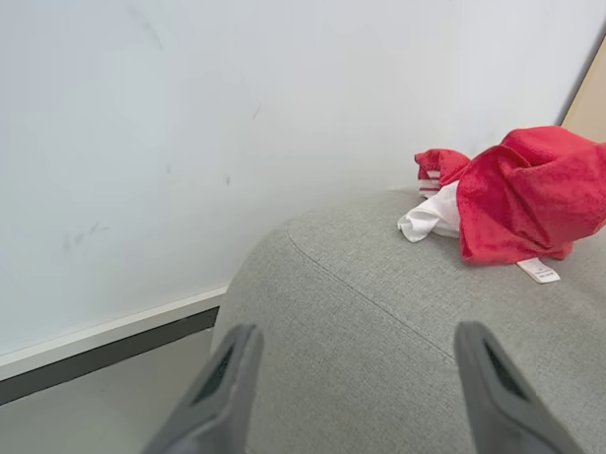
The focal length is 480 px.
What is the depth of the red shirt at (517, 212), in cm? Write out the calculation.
Physical size ≈ 12.9 cm
Opposite edges: (504, 264), (541, 126)
Apparent size = √((541 - 504)² + (264 - 126)²) = 143 px
Depth = focal length · physical size / apparent size = 480 · 12.9 / 143 = 43.3 cm
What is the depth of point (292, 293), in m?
0.42
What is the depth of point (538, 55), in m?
1.17
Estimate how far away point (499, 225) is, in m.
0.43
